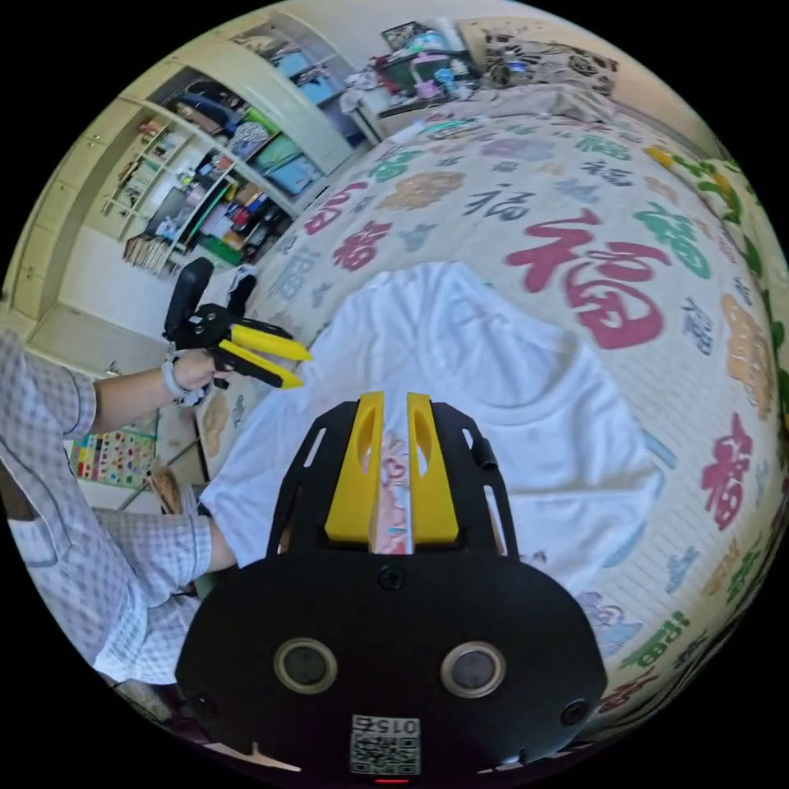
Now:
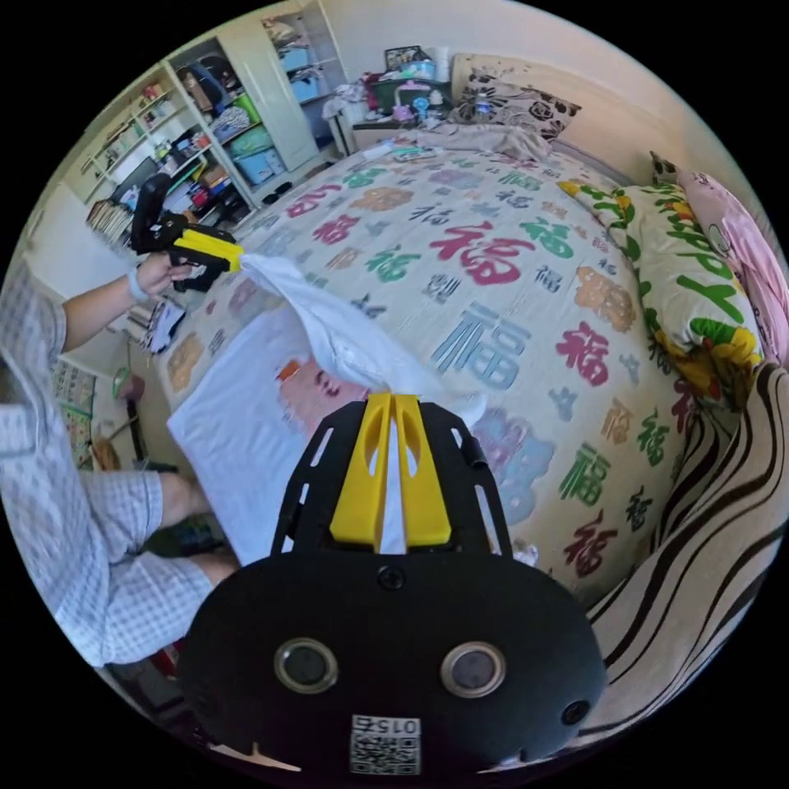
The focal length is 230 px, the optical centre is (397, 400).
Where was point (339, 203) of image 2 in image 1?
[365, 205]
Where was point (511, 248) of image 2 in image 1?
[639, 263]
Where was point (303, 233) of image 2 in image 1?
[322, 256]
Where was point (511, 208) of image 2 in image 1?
[611, 186]
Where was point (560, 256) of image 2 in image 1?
[700, 276]
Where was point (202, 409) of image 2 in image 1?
[230, 489]
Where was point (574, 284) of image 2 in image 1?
[723, 333]
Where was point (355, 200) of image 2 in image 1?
[385, 198]
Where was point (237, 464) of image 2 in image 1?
hidden
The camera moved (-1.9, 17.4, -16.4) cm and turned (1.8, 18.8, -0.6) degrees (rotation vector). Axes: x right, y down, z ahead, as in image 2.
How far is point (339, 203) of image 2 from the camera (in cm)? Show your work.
Same point in image 1: (365, 205)
Lens distortion: too large to triangulate
Depth ≈ 54.1 cm
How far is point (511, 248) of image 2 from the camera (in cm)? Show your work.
Same point in image 1: (639, 263)
Lens distortion: too large to triangulate
Depth ≈ 40.4 cm
